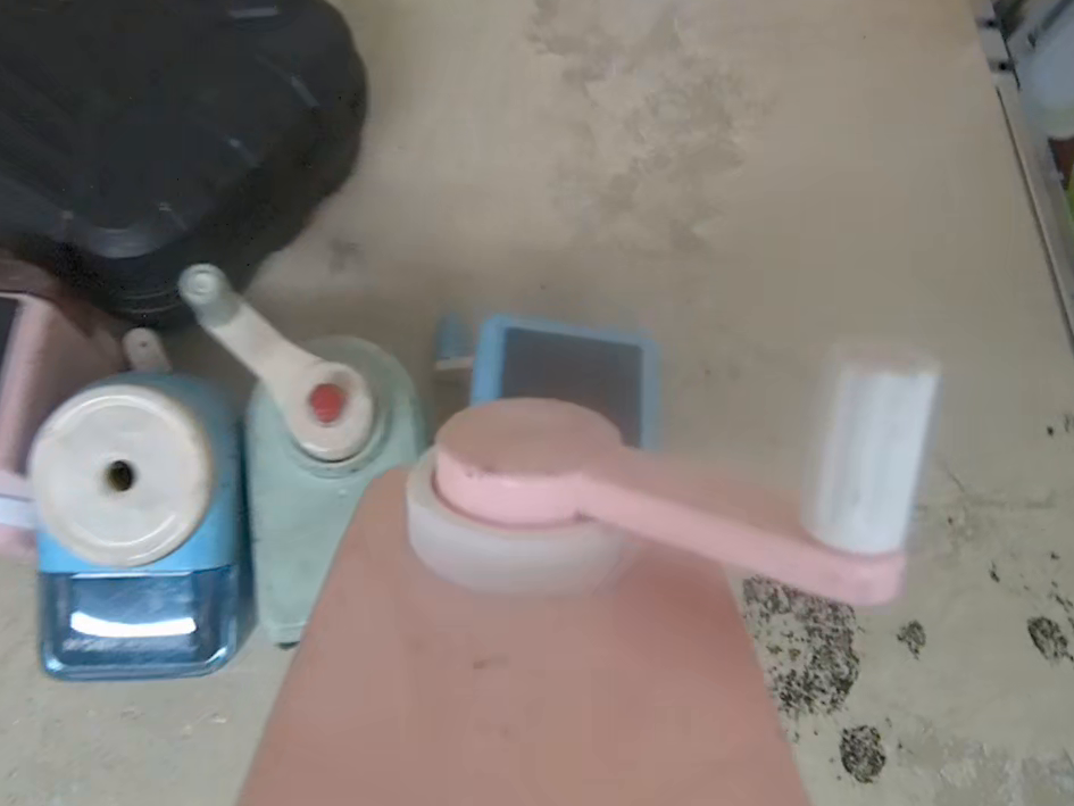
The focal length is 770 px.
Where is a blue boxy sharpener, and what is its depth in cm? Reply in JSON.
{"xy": [134, 450], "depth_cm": 21.4}
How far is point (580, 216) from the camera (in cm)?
35.3
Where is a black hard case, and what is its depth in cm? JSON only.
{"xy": [118, 81], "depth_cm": 26.6}
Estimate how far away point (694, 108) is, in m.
0.383
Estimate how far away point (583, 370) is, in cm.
23.0
